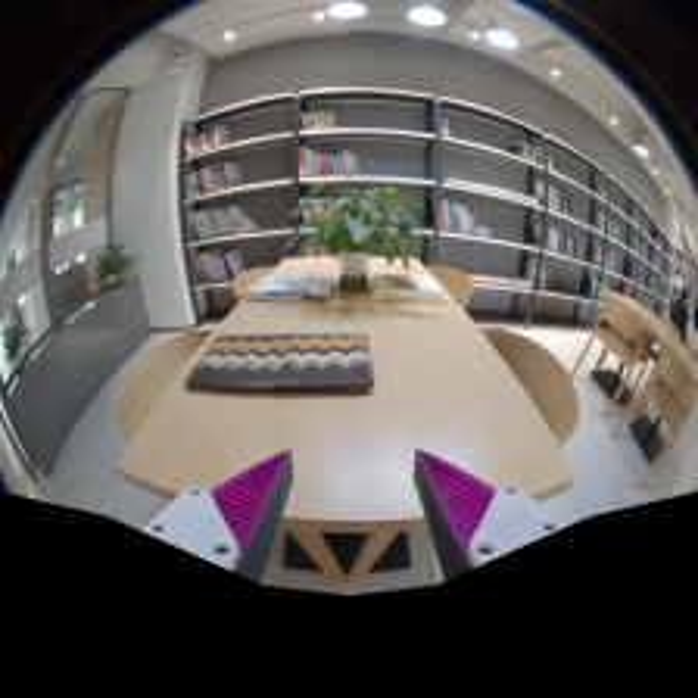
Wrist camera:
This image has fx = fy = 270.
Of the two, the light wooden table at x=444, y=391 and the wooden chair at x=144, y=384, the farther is the wooden chair.
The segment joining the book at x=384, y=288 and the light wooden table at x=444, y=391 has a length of 43 centimetres.
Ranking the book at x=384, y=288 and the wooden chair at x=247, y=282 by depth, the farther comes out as the wooden chair.
